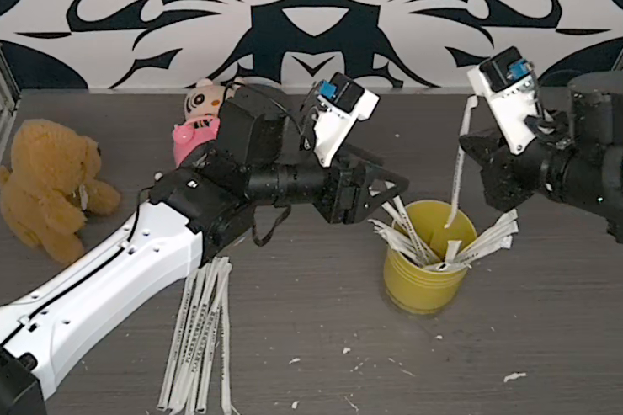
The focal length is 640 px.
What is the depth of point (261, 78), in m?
1.244
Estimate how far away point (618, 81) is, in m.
0.497
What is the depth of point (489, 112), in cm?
60.1
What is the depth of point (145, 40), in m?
1.177
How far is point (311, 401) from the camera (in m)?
0.870
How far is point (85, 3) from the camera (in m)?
1.118
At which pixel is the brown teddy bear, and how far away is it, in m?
(50, 184), 0.885 m
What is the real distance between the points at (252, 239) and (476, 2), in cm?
68.4
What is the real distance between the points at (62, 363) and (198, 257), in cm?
14.5
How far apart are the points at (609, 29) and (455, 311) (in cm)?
61.4
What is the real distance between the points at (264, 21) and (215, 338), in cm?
56.0
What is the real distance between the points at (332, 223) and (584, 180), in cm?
24.4
